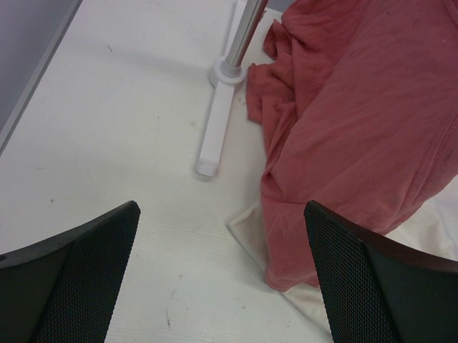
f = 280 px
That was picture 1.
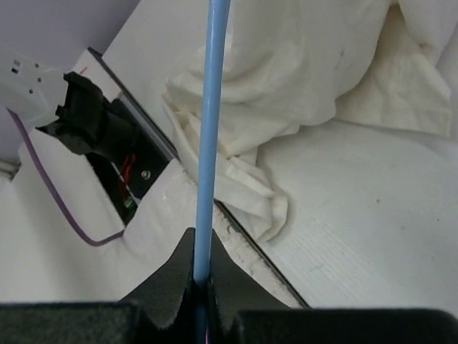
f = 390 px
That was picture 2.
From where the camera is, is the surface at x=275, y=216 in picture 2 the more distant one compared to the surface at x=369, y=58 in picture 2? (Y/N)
Y
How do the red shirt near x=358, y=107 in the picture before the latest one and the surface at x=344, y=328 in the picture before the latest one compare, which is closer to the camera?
The surface at x=344, y=328 in the picture before the latest one, I think.
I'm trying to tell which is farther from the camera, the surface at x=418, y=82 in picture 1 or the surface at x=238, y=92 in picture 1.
The surface at x=238, y=92 in picture 1 is further away.
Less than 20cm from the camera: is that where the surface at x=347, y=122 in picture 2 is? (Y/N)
N
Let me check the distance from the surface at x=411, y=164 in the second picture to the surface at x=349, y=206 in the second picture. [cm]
They're about 6.5cm apart.
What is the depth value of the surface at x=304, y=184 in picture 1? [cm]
Maybe 30.8cm.
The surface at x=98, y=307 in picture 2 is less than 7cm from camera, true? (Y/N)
Y
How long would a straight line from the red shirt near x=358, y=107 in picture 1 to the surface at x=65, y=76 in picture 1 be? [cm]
Approximately 41.2cm.
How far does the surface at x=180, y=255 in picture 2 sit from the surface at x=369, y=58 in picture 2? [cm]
28.9cm or so.
